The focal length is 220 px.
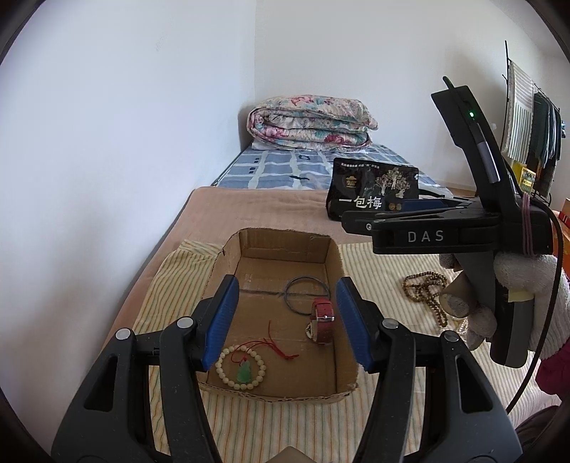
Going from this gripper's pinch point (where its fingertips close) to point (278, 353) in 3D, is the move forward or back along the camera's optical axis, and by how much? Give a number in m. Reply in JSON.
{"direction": "forward", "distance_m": 0.110}

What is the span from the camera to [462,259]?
0.402 feet

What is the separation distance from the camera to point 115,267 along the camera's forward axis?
0.29 meters

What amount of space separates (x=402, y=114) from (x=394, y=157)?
0.58 m

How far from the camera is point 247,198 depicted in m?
0.61

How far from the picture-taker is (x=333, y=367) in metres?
0.22

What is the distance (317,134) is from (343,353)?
1.15 m

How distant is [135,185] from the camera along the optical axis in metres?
0.35

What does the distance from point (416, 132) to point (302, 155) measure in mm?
1194

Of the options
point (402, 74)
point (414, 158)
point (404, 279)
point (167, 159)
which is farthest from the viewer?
point (414, 158)

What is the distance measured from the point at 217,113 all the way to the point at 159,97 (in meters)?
0.42

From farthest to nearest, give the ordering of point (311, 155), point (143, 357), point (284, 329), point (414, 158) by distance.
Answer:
1. point (414, 158)
2. point (311, 155)
3. point (284, 329)
4. point (143, 357)

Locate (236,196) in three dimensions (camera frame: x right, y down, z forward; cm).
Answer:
(-14.1, -8.0, 61.4)

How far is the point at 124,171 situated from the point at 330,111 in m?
1.05

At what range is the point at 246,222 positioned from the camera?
1.668 feet

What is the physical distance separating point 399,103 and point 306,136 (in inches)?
38.24

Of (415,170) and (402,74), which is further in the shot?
(402,74)

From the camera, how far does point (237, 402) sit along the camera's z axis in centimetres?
18.5

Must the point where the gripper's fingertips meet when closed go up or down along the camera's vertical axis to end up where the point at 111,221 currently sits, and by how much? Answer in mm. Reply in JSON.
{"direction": "up", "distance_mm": 40}

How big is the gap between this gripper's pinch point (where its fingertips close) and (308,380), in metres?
0.17

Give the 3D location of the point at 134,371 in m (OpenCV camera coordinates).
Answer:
(-0.054, 0.052, 0.051)

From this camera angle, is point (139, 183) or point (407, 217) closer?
point (407, 217)

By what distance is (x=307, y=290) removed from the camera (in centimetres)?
33.1

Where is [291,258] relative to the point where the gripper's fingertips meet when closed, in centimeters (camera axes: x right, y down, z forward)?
(1.1, 2.4, 25.5)

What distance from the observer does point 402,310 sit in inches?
11.62

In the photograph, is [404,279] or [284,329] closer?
[284,329]

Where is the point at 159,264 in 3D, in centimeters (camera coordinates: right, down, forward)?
(-24.4, 7.6, 36.8)
